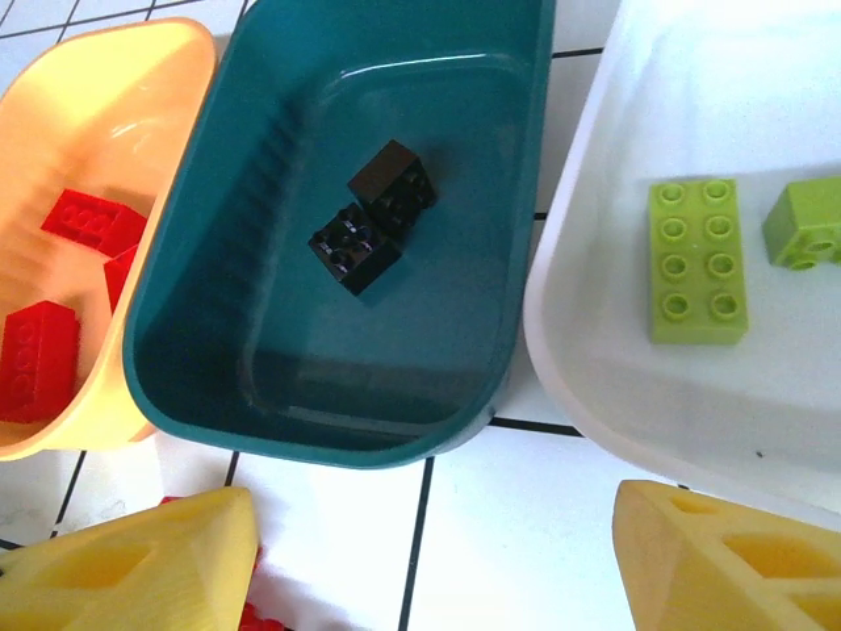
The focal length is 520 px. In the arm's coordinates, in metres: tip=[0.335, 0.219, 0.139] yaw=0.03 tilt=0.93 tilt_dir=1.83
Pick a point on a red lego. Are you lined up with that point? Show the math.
Red lego: pixel (40, 358)
Going straight down, the gripper lands at: (529, 535)
Gap right in the image ≈ -0.253 m
Gap up in the image ≈ 0.096 m
Image right, in the arm's axes = (cos(yaw), sin(yaw)) = (cos(0.03), sin(0.03)) = (1.000, 0.030)
Image up, in the arm's axes = (-sin(yaw), cos(yaw)) = (-0.030, 1.000)
Move = gap right × image right + gap up × image up = -0.253 × (1.000, 0.030) + 0.096 × (-0.030, 1.000) = (-0.256, 0.088) m
Target = tip + move = (0.335, 0.219) + (-0.256, 0.088) = (0.079, 0.307) m
Length of the move = √((-0.256)² + 0.088²) = 0.271 m
Lined up (within 0.02 m)? 0.271 ≥ 0.02, so no
